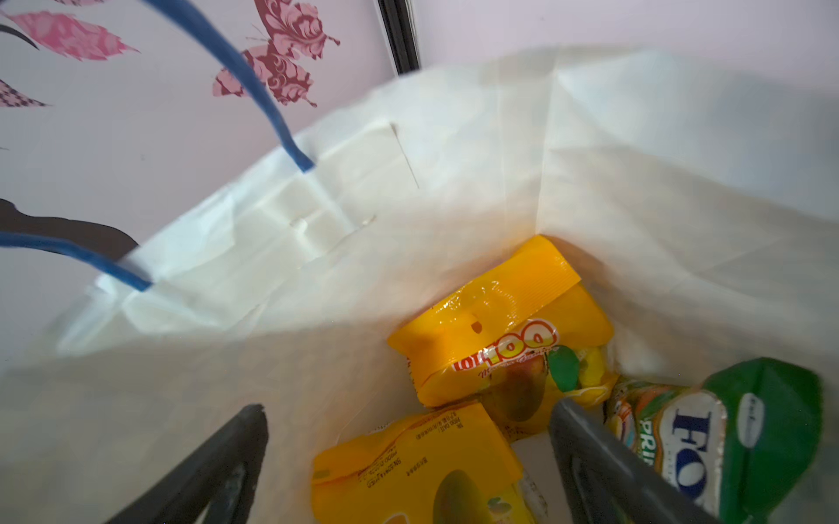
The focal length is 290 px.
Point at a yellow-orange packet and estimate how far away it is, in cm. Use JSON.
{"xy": [508, 343], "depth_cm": 18.1}
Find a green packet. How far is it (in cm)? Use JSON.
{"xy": [726, 437], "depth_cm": 13.7}
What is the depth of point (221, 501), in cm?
7.9
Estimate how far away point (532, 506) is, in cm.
18.7
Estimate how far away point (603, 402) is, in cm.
23.8
